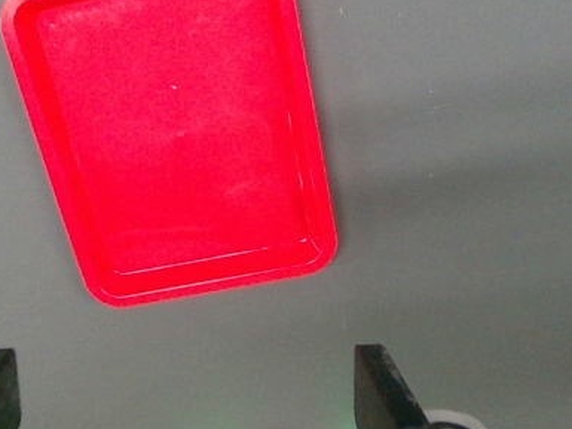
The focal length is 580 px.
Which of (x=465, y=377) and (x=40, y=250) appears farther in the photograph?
(x=465, y=377)

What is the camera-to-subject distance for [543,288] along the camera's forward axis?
0.66 meters

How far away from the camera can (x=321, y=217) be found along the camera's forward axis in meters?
0.59

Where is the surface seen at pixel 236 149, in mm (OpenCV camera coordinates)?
(-49, -66, 570)

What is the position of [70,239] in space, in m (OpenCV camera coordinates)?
(-0.223, 0.026, 0.581)

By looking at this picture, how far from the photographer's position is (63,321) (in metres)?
0.64

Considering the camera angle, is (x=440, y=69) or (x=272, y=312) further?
(x=272, y=312)

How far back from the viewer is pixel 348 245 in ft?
2.04

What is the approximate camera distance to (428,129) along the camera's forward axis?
0.58m

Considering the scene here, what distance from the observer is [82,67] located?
20.77 inches

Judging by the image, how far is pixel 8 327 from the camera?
63.7 cm

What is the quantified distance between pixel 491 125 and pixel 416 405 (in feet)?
1.65

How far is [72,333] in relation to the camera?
0.64m

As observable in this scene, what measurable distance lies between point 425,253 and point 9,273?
450 mm

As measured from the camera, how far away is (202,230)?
1.978ft

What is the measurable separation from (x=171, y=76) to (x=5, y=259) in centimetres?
27.5

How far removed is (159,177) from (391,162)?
0.23 meters

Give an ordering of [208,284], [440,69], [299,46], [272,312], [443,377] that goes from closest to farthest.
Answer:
[299,46] < [440,69] < [208,284] < [272,312] < [443,377]

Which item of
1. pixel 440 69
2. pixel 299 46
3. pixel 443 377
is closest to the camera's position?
pixel 299 46

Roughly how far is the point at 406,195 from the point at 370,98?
0.11 m

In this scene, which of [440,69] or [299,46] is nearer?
[299,46]

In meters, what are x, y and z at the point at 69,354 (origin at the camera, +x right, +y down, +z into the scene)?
(-0.250, 0.161, 0.655)

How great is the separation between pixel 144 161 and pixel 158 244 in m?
0.09
